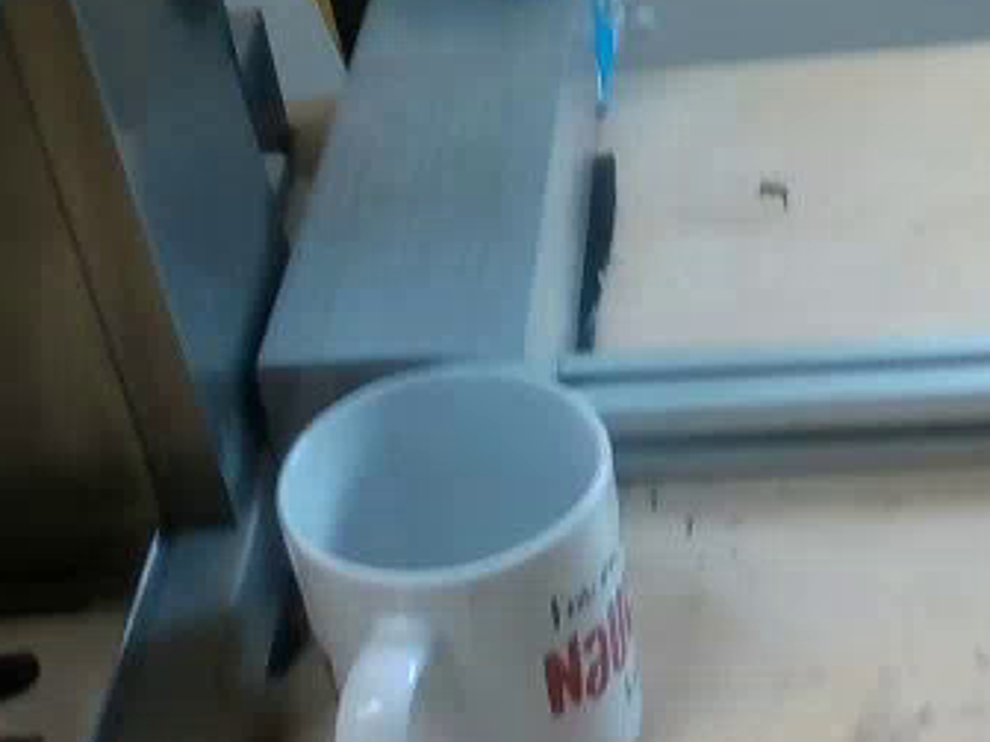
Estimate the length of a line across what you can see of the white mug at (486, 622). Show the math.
Physical size ≈ 7.4 cm
Edge pixels: (328, 654), (626, 594)
Size in pixels = √((626 - 328)² + (654 - 594)²) = 304 px
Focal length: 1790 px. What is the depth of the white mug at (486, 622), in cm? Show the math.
Distance from the camera = focal length × physical size / size in pixels = 1790 × 7.4 / 304 = 43.6 cm
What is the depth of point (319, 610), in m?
0.428
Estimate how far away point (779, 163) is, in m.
0.689
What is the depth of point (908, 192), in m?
0.660
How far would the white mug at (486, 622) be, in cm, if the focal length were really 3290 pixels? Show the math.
Distance from the camera = focal length × physical size / size in pixels = 3290 × 7.4 / 304 = 80.1 cm
